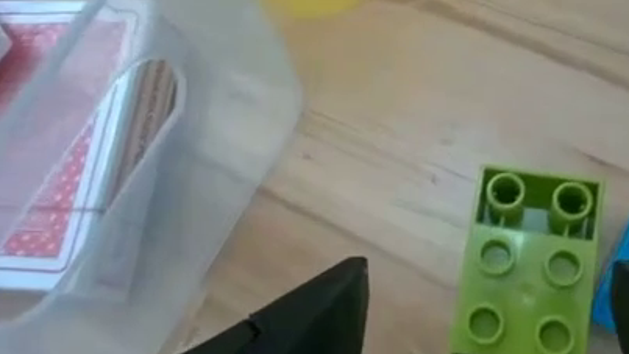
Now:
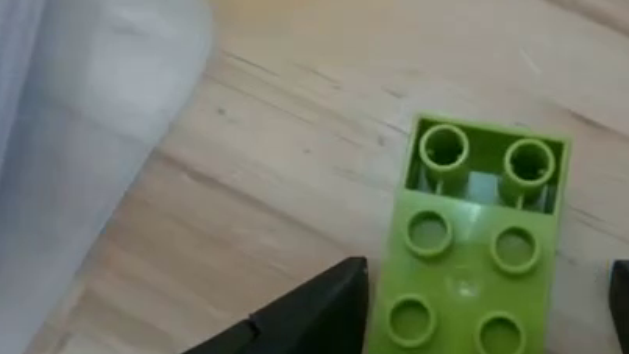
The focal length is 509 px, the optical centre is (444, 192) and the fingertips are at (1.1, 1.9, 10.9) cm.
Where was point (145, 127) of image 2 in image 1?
[252, 169]
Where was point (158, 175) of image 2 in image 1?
[261, 206]
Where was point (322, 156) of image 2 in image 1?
[387, 191]
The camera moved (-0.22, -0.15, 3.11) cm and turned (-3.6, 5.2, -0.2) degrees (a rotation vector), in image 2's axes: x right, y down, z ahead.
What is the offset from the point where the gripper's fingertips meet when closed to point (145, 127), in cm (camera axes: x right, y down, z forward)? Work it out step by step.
Same point in image 1: (252, 169)
Lens distortion: small
Without the rotation = (252, 169) rotated by (3.6, -5.2, 0.2) degrees = (196, 134)
Parallax in x = 196 - 145 = 51 px
Pixels from centre = 196 - 444 = -248 px
Depth = (focal length · move right - pixels from centre · move ahead) / parallax = (509 · (-0.22) - (-248) · 3.11) / 51 = (-111.98 - (-771.28)) / 51 = 659.3 / 51 = 12.9 cm
Right of the camera = (x - centre x) · depth / focal length = (145 - 444) · 12.9 / 509 = -7.6 cm
Down from the camera = (y - centre y) · depth / focal length = (127 - 192) · 12.9 / 509 = -1.6 cm
Offset = (right, down, depth) - fingertips = (-7.6, -1.6, 12.9) - (1.1, 1.9, 10.9) = (-8.7, -3.5, 2.0) cm
Between the fingers? no
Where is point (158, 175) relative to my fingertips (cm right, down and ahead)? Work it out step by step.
Same point in image 1: (261, 206)
Lens distortion: small
Without the rotation = (261, 206) rotated by (3.6, -5.2, 0.2) degrees = (207, 173)
Parallax in x = 207 - 158 = 49 px
Pixels from centre = 207 - 444 = -237 px
Depth = (focal length · move right - pixels from centre · move ahead) / parallax = (509 · (-0.22) - (-237) · 3.11) / 49 = (-111.98 - (-737.07)) / 49 = 625.09 / 49 = 12.8 cm
Right of the camera = (x - centre x) · depth / focal length = (158 - 444) · 12.8 / 509 = -7.2 cm
Down from the camera = (y - centre y) · depth / focal length = (175 - 192) · 12.8 / 509 = -0.4 cm
Offset = (right, down, depth) - fingertips = (-7.2, -0.4, 12.8) - (1.1, 1.9, 10.9) = (-8.3, -2.3, 1.9) cm
Between the fingers? no
